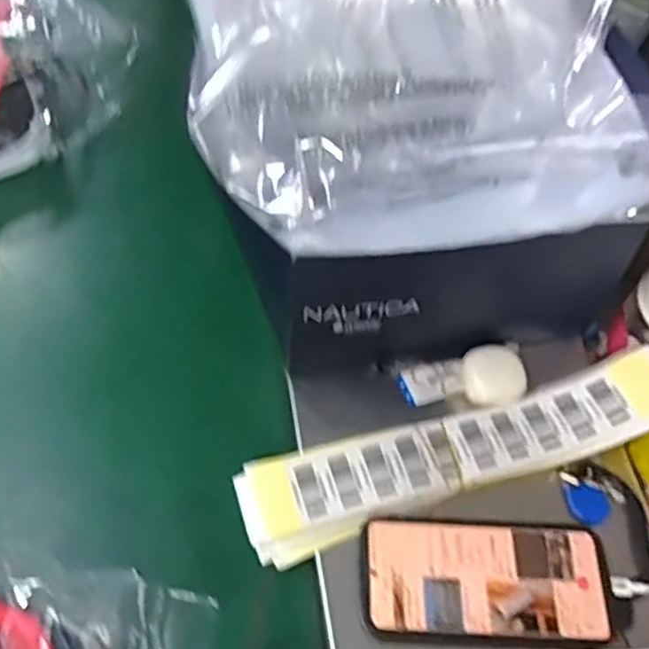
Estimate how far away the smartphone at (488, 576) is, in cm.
46.1
